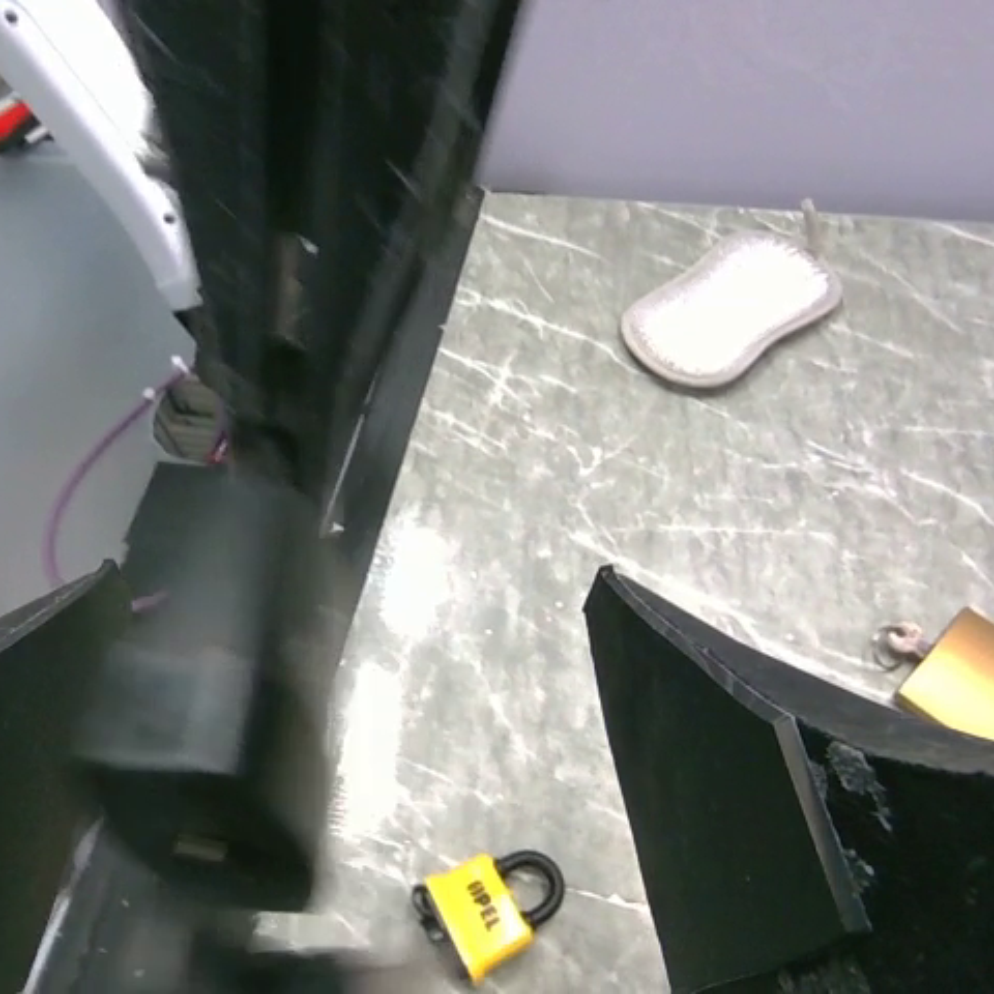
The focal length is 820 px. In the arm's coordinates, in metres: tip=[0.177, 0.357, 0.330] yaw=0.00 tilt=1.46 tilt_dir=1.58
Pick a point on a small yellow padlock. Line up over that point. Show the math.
Small yellow padlock: at (466, 910)
Spot straight below the gripper: (354, 593)
Gap right in the picture ≈ 0.004 m
Gap up in the picture ≈ -0.023 m
Picture right, in the arm's axes = (cos(yaw), sin(yaw)) = (cos(0.00), sin(0.00)) = (1.000, 0.000)
Picture up, in the arm's axes = (-sin(yaw), cos(yaw)) = (0.000, 1.000)
Move = gap right * picture right + gap up * picture up = 0.004 * (1.000, 0.000) + (-0.023) * (0.000, 1.000) = (0.004, -0.023) m
Target = tip + move = (0.177, 0.357) + (0.004, -0.023) = (0.181, 0.334) m
Length of the move = sqrt(0.004^2 + (-0.023)^2) = 0.023 m
Lined up before the move (within 0.02 m)? 0.023 >= 0.02, so no
